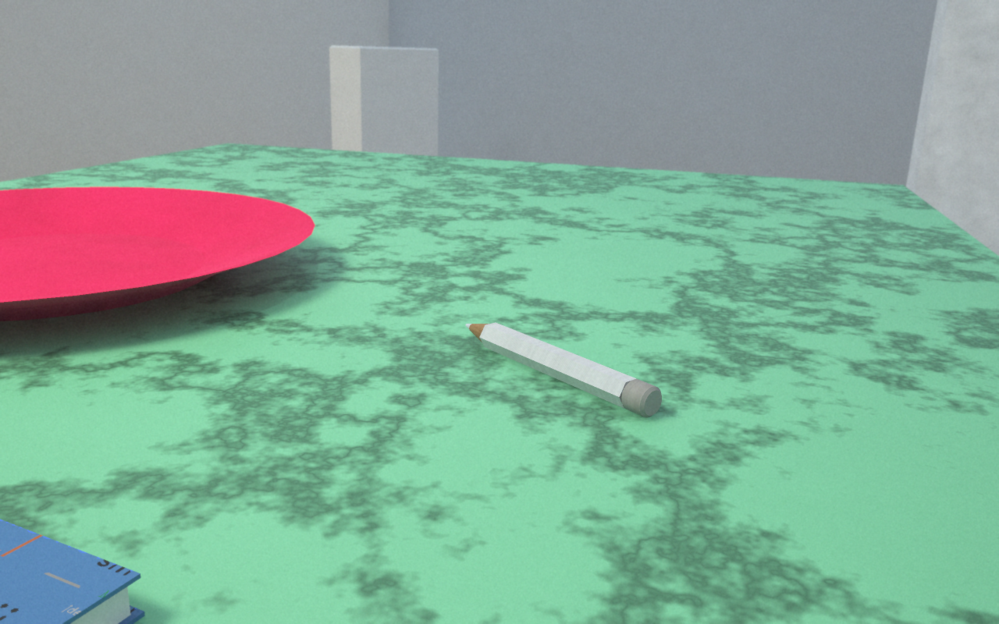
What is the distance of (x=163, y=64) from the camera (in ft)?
9.216

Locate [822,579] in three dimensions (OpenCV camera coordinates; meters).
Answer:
(0.070, 0.058, 0.185)

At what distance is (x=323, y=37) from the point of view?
3314mm

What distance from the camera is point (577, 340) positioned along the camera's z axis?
13.15 inches

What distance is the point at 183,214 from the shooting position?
19.23 inches

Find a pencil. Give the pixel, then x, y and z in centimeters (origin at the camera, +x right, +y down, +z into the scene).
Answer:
(570, 368), at (2.4, 1.9, 28.4)

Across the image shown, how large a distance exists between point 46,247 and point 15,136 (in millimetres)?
2413

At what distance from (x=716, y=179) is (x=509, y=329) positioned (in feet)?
1.715

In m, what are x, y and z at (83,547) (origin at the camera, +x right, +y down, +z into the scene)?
(-0.092, 0.052, 0.189)

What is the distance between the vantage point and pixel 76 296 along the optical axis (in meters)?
0.300

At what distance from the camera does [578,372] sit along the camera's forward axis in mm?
281

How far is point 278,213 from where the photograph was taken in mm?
464

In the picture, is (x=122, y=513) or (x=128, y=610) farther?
(x=122, y=513)

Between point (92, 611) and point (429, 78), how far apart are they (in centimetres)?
192.7

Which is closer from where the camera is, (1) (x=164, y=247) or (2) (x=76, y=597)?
(2) (x=76, y=597)

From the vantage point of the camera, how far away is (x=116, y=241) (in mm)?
456

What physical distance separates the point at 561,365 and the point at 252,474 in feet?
0.360
